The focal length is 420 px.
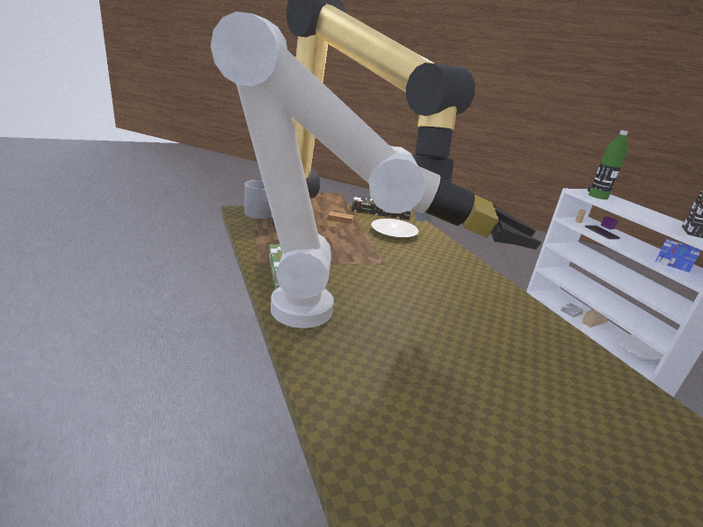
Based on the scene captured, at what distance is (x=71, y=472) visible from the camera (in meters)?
1.277

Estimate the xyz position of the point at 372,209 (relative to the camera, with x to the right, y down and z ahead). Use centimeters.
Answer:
(6.8, -17.8, 138.0)

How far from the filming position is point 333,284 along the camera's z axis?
0.946 meters

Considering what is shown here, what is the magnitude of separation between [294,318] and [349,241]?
17.48 inches

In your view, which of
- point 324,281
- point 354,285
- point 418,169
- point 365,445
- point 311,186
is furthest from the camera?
point 311,186

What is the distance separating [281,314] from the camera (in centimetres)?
77.6

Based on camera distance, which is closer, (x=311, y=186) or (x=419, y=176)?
(x=419, y=176)

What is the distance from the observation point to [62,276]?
7.304 feet

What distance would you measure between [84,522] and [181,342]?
2.628 ft

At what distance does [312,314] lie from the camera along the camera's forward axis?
0.771 m

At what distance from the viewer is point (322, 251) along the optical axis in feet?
2.486

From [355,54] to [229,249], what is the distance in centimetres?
204.7

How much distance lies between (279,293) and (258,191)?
0.484 meters

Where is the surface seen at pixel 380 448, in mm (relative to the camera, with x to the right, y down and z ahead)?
(40, 250, 564)

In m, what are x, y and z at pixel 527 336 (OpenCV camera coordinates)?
(0.357, 0.149, 0.848)

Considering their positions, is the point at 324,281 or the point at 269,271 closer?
the point at 324,281

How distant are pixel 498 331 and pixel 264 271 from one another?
52.5 centimetres

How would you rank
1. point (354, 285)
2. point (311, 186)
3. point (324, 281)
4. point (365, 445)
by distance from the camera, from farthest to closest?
point (311, 186) > point (354, 285) > point (324, 281) > point (365, 445)

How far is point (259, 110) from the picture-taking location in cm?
63.0

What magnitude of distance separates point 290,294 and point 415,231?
1.976 feet

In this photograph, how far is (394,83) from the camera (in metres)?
0.849

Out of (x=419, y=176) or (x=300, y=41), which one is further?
(x=300, y=41)

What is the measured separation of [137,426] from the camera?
1449mm
